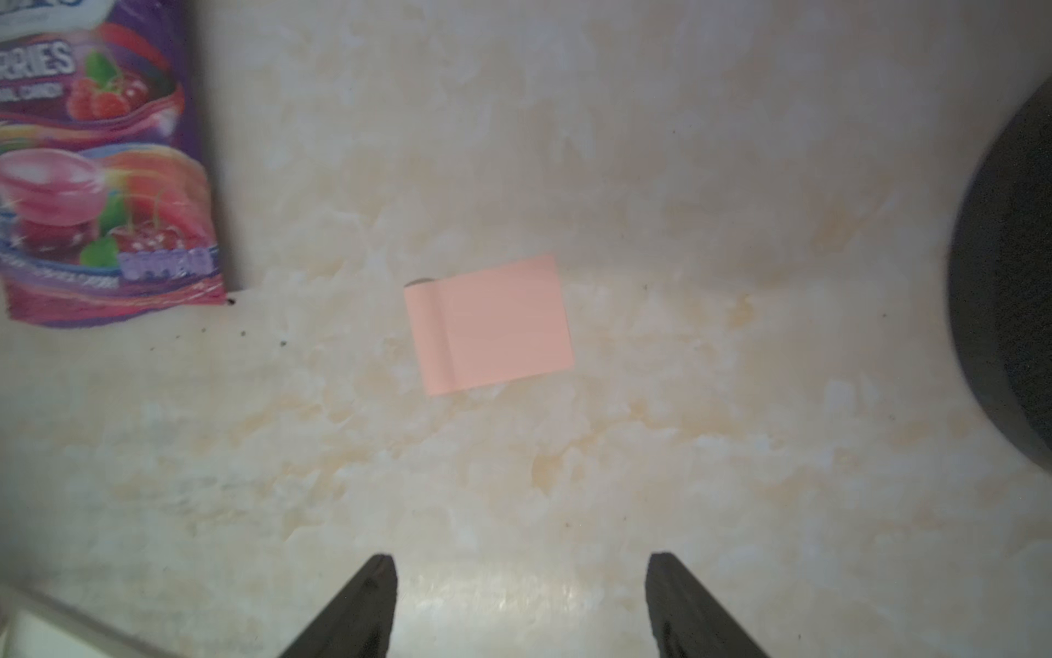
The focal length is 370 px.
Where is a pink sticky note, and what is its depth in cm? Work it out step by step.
Pixel: (491, 332)
Edges: (414, 341), (564, 310)
Apparent size = √((564 − 414)² + (341 − 310)²) = 153 px
Actual size ≈ 7.8 cm
Distance from the camera = focal length × actual size ÷ apparent size = 370 × 7.8 ÷ 153 = 18.9 cm
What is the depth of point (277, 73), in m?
0.186
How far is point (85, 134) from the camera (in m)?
0.171
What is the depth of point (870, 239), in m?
0.162
